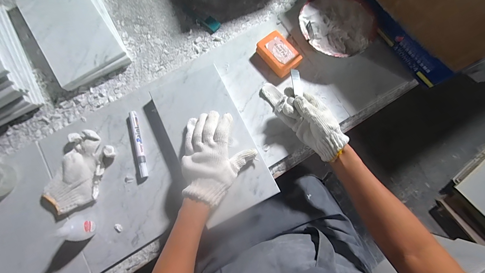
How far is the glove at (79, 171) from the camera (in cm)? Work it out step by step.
Edge pixels: (95, 131), (58, 215)
Physical span across the line of sight ≈ 18.4 cm
Apparent span = √((95 - 58)² + (215 - 131)²) = 92 px
Focal length ≈ 210 px
Depth = focal length × physical span / apparent span = 210 × 18.4 / 92 = 42.0 cm
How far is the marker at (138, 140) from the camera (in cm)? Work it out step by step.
Edge pixels: (132, 110), (144, 179)
Physical span across the line of sight ≈ 14.6 cm
Apparent span = √((144 - 132)² + (179 - 110)²) = 70 px
Depth = focal length × physical span / apparent span = 210 × 14.6 / 70 = 43.8 cm
